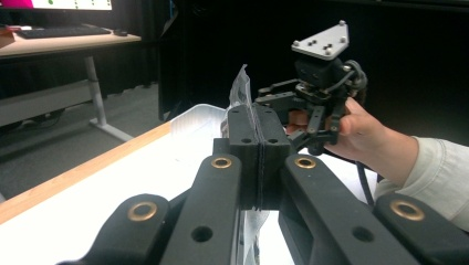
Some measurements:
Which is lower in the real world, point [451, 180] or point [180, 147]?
point [180, 147]

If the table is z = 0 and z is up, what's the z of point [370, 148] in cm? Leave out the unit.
17.1

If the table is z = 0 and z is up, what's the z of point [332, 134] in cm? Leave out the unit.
21.6

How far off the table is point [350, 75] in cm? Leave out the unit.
26.3

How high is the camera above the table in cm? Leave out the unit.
32.7

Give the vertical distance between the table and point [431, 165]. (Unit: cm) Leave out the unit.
16.1

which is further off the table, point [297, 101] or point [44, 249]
point [297, 101]

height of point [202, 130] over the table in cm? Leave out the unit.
3.7

